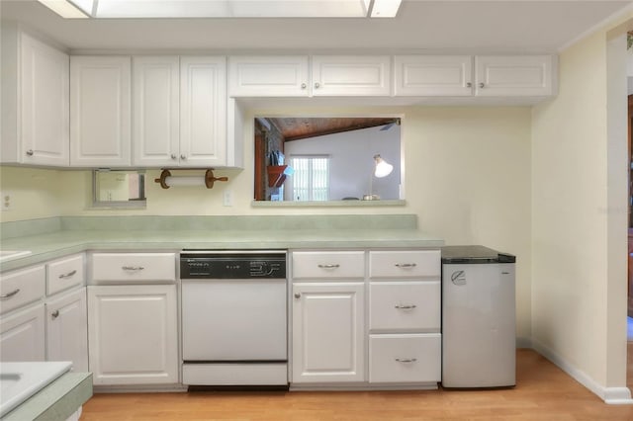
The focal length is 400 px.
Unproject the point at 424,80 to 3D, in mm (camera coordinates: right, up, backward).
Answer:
(698, 839, -2600)

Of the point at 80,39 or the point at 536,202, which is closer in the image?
the point at 80,39

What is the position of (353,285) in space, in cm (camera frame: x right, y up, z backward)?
(21, -43, -233)

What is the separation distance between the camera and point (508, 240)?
299 centimetres

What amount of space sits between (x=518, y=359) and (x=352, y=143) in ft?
6.46

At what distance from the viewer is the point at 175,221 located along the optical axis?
290 cm

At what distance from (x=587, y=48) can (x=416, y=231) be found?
1470 millimetres

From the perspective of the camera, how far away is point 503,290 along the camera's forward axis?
2.36 metres

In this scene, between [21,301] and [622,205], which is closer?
[21,301]

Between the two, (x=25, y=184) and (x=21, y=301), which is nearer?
(x=21, y=301)

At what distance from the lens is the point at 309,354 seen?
7.66ft

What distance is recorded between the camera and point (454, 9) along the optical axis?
80.7 inches

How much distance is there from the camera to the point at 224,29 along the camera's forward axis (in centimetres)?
228

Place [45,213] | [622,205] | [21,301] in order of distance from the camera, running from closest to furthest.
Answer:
[21,301] < [622,205] < [45,213]

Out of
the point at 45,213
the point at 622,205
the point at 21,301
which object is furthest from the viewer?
the point at 45,213

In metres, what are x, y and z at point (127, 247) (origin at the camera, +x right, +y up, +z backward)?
(-1.07, -0.21, -2.29)

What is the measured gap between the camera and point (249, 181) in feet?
9.65

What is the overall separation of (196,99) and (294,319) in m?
1.51

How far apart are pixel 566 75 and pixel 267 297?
7.62 ft

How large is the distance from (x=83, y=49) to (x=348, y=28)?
170cm

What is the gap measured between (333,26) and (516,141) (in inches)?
64.8

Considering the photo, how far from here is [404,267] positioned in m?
2.33

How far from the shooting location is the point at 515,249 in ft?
9.83
